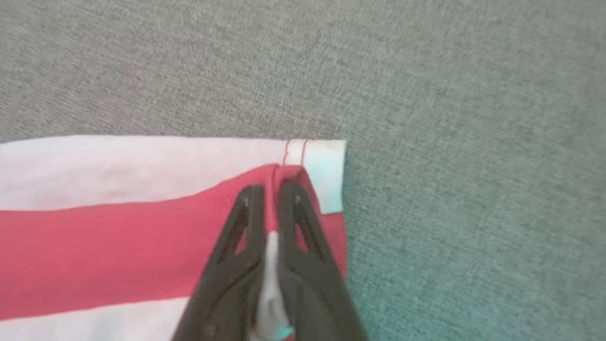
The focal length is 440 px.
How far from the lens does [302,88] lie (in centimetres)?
14.6

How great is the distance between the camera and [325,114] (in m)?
0.14

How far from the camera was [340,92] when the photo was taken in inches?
5.69

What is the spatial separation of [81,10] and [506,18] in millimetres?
153

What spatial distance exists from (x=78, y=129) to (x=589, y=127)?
16.7cm

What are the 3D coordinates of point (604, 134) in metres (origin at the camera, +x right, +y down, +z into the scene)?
(0.090, -0.011, 0.137)

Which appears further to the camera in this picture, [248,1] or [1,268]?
[248,1]

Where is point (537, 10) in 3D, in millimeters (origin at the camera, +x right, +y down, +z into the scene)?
(77, -53, 148)

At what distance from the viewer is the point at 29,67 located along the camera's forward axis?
0.16 m

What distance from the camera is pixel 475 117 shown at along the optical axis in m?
0.14

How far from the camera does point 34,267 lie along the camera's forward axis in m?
0.11

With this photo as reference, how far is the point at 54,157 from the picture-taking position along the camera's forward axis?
13.1 cm

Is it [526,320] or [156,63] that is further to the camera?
[156,63]

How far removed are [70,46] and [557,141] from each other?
0.17 meters

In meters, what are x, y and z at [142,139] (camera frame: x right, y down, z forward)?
(-0.051, -0.010, 0.135)

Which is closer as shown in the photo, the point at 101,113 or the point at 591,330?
the point at 591,330

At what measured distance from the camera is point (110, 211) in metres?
0.12

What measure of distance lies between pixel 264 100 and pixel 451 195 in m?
0.07

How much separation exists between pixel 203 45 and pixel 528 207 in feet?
0.38

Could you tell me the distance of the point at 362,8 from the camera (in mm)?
151

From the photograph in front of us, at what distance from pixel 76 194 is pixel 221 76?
0.06 metres
